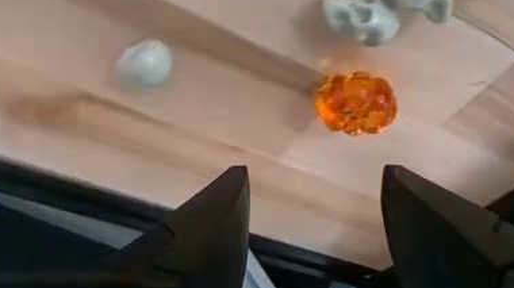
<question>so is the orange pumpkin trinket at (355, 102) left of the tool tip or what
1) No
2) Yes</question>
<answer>1) No</answer>
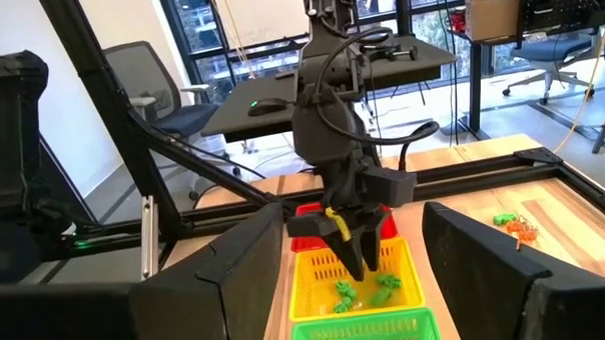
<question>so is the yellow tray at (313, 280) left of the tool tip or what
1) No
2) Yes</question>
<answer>2) Yes</answer>
